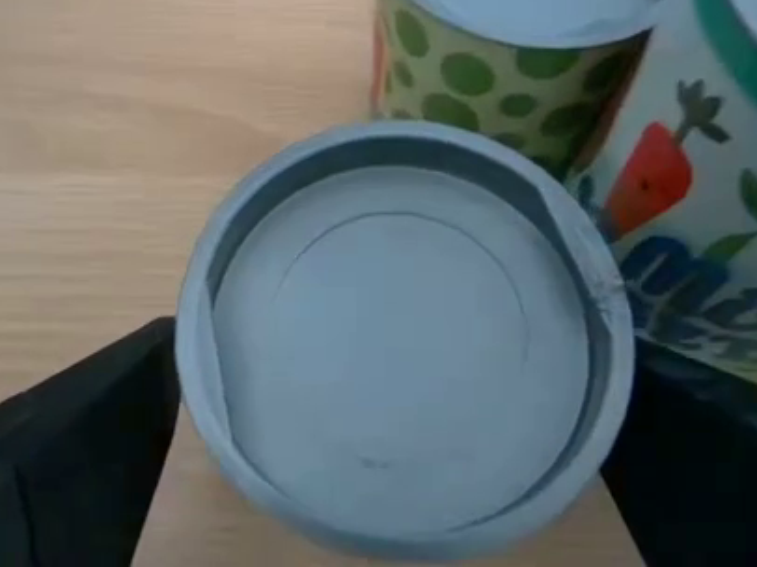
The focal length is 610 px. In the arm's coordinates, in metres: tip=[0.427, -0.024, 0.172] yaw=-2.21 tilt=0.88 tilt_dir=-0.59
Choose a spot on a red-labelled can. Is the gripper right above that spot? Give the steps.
Red-labelled can: pixel (405, 344)
Where the gripper would land: (381, 337)
Gap right in the image ≈ 0.003 m
Gap up in the image ≈ -0.008 m
Image right, in the arm's axes = (cos(yaw), sin(yaw)) = (cos(-2.21), sin(-2.21)) = (-0.597, -0.803)
Image up, in the arm's axes = (-sin(yaw), cos(yaw)) = (0.803, -0.597)
Move = gap right × image right + gap up × image up = 0.003 × (-0.597, -0.803) + (-0.008) × (0.803, -0.597) = (-0.008, 0.002) m
New position = tip + move = (0.427, -0.024) + (-0.008, 0.002) = (0.419, -0.022) m
Distance to move = √((-0.008)² + 0.002²) = 0.008 m
Lined up (within 0.02 m)? 0.008 < 0.02, so yes
